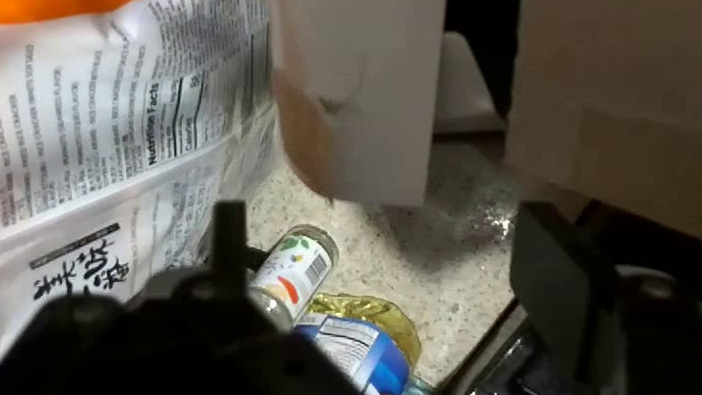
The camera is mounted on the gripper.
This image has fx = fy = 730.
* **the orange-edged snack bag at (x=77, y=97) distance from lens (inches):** 11.7
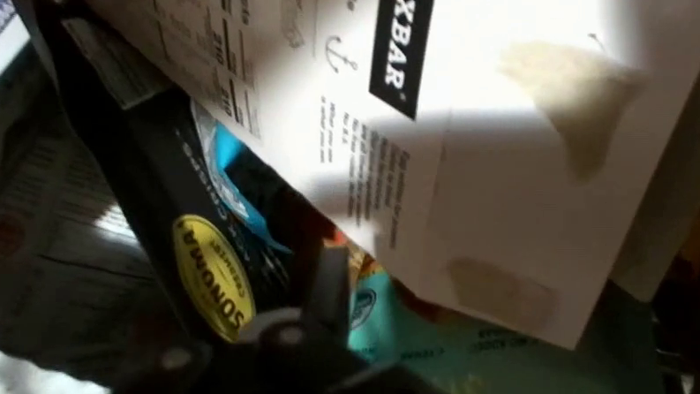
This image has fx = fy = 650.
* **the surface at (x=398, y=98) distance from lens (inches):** 7.2
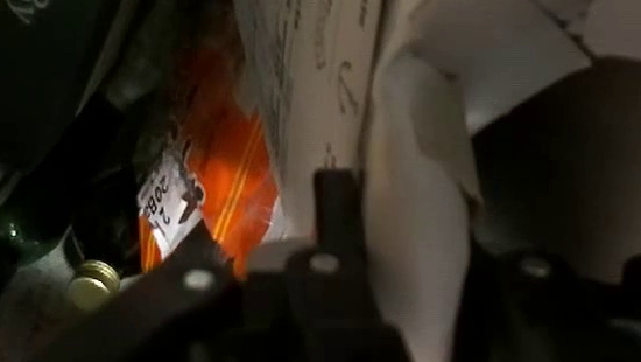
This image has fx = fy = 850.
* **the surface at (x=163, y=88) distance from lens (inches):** 20.0
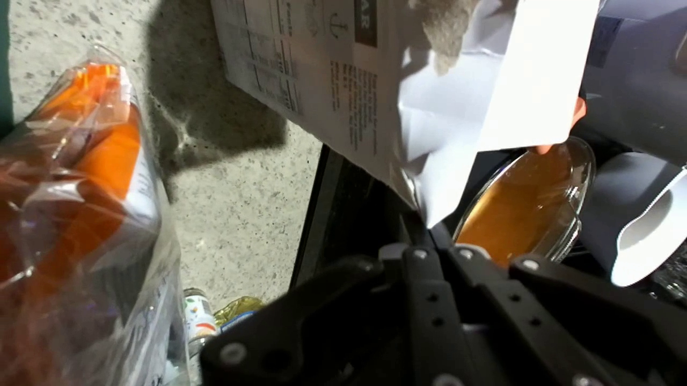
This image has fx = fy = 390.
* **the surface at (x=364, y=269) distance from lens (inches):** 4.6
